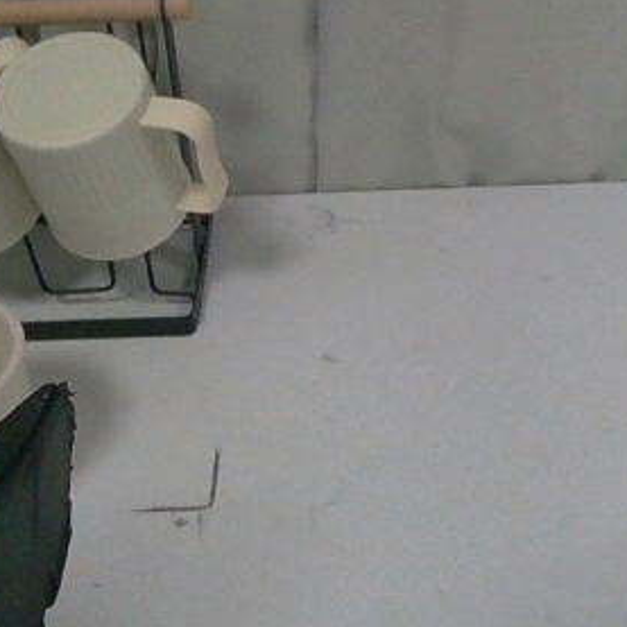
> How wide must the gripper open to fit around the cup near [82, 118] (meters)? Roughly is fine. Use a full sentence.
For the cup near [82, 118], the width is 0.08 meters.
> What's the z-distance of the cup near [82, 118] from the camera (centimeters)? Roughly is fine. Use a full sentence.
The distance between the lens and the cup near [82, 118] is 41 centimeters.
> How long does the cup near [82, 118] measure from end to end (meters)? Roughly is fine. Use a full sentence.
The span of the cup near [82, 118] along its longest direction is 0.12 meters.
